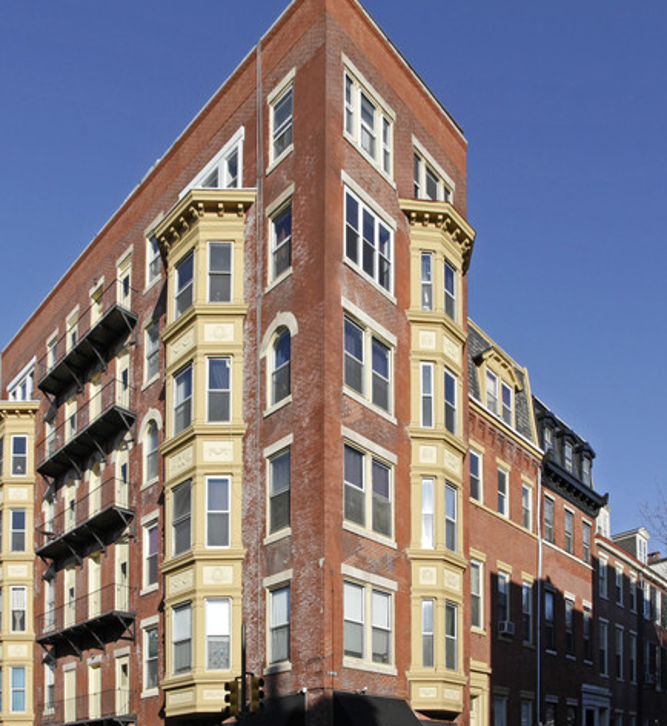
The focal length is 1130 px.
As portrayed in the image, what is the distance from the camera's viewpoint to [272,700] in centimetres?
2736

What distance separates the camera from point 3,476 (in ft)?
154

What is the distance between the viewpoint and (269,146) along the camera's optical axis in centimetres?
3232

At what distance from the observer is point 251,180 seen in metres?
32.9

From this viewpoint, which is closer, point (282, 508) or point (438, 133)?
point (282, 508)

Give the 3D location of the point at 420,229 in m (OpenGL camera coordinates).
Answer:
(2.54, 3.89, -33.34)

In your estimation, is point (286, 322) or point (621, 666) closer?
point (286, 322)

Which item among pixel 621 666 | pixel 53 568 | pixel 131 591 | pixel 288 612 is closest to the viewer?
pixel 288 612

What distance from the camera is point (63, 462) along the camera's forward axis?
42761 mm

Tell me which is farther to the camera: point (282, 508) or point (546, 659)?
point (546, 659)

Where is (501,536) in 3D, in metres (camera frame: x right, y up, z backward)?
(5.61, -5.77, -37.78)

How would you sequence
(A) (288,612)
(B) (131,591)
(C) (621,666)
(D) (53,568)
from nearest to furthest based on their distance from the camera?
(A) (288,612), (B) (131,591), (D) (53,568), (C) (621,666)

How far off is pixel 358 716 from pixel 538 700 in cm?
1561

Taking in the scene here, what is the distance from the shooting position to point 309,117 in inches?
1193

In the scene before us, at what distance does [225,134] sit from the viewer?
1378 inches

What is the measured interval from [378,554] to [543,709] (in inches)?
579

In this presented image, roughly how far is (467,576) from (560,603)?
10888 millimetres

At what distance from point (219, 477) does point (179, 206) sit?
26.7 ft

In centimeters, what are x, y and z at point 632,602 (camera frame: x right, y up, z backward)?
(1431, -1144, -5423)

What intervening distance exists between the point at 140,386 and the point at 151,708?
10.3m

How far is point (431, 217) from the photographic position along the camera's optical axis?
33.4m

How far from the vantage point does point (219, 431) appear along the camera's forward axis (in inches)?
1210

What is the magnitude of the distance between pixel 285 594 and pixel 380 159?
12723 mm
